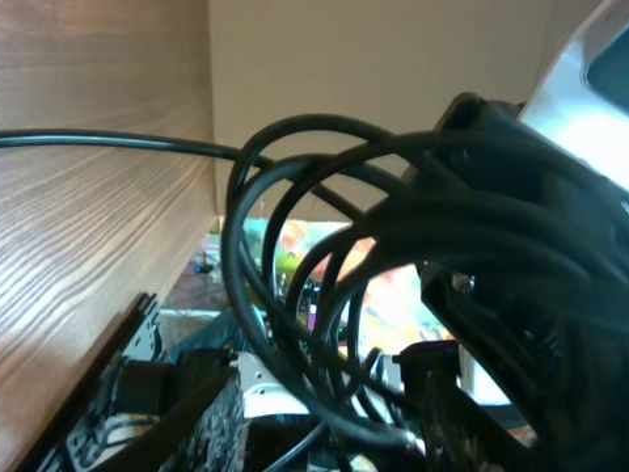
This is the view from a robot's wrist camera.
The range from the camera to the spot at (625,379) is 8.2 cm.
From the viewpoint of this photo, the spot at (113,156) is 51.1 cm away.
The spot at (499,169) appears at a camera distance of 12.7 cm.
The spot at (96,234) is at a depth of 48.8 cm.
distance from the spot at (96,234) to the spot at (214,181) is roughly 46.6 cm
